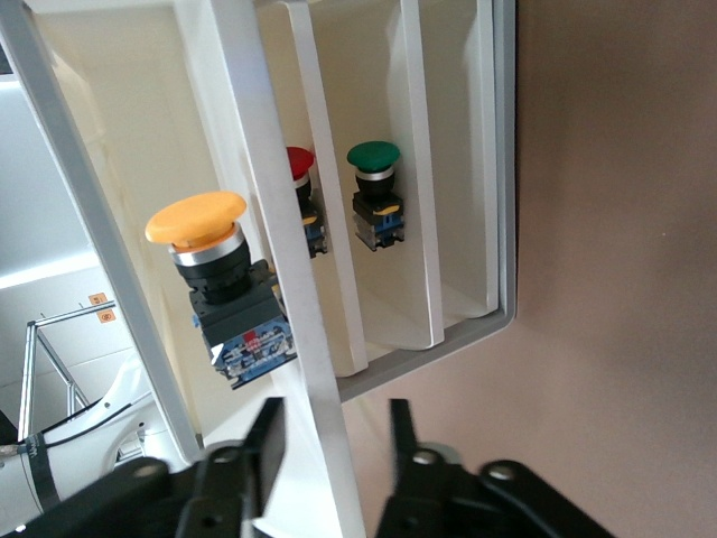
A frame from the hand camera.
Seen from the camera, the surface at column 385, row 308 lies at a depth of 16.0 inches.
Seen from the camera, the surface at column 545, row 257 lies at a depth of 13.3 inches.
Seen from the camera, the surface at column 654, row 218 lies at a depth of 9.9 inches.
